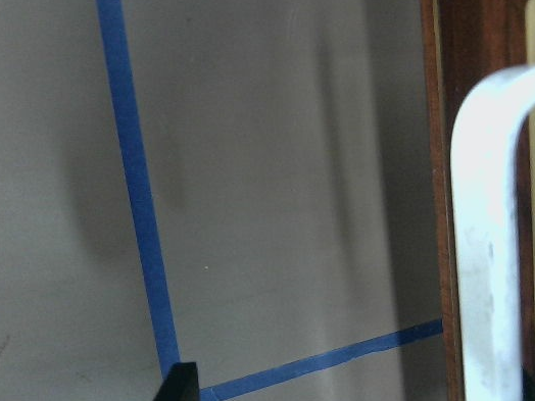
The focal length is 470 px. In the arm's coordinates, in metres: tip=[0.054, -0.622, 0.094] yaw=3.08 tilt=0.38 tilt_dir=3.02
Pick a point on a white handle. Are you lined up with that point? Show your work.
White handle: at (493, 112)
Where the gripper would land: (257, 286)
Gap right in the image ≈ 0.023 m
Gap up in the image ≈ 0.084 m
Image right, in the arm's axes = (cos(yaw), sin(yaw)) = (cos(3.08), sin(3.08)) = (-0.998, 0.062)
Image up, in the arm's axes = (-sin(yaw), cos(yaw)) = (-0.062, -0.998)
Move = gap right · image right + gap up · image up = 0.023 · (-0.998, 0.062) + 0.084 · (-0.062, -0.998) = (-0.028, -0.082) m
New position = tip + move = (0.054, -0.622) + (-0.028, -0.082) = (0.026, -0.704) m
Distance to move = √((-0.028)² + (-0.082)²) = 0.087 m
Lined up (within 0.02 m)? 0.087 ≥ 0.02, so no
